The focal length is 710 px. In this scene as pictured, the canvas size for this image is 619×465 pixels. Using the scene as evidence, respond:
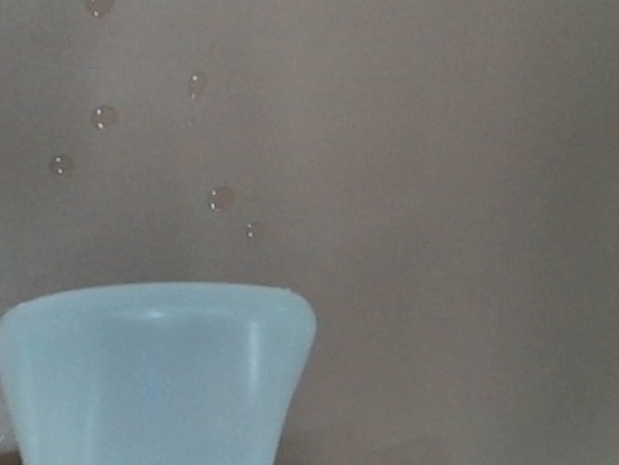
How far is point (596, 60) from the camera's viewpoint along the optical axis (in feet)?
1.341

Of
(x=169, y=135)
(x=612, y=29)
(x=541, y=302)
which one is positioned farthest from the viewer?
(x=541, y=302)

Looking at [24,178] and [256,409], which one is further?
[24,178]

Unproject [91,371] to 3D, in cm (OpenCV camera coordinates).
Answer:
(-3.9, 2.5, 12.1)

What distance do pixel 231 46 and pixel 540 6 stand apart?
0.558 ft

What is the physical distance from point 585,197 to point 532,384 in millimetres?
126

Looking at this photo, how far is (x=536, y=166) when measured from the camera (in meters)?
0.413

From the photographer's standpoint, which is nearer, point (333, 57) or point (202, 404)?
point (202, 404)

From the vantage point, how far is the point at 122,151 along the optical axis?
298 mm

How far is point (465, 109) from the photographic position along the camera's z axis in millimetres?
377

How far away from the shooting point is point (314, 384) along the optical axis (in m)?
0.389

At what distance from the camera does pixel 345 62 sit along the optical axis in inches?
13.20

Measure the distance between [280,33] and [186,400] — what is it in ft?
0.738

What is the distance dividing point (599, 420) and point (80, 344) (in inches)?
19.06

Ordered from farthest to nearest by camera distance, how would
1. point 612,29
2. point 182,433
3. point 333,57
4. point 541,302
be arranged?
point 541,302, point 612,29, point 333,57, point 182,433

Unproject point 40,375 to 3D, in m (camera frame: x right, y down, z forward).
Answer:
(-0.049, 0.026, 0.123)

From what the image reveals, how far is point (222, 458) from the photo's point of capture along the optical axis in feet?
0.410

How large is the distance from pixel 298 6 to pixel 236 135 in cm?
6.3

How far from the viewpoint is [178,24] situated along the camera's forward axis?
292 mm

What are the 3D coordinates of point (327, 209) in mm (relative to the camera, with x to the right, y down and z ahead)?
(8, -11, 356)

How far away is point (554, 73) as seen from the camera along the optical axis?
39.7 cm

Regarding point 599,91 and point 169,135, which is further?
point 599,91
